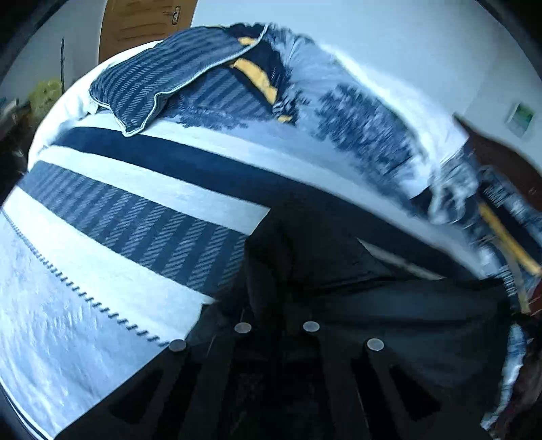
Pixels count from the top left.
[INFO] camera-nearest of the bed near (118, 210) and the pillow near (152, 88): the bed
[INFO] closer to viewer the spot at pixel (212, 89) vs the spot at pixel (192, 323): the spot at pixel (192, 323)
[INFO] nearer item, the spot at pixel (167, 255) vs the spot at pixel (123, 334): the spot at pixel (123, 334)
[INFO] the spot at pixel (275, 112) depth (from camera): 55.6 centimeters
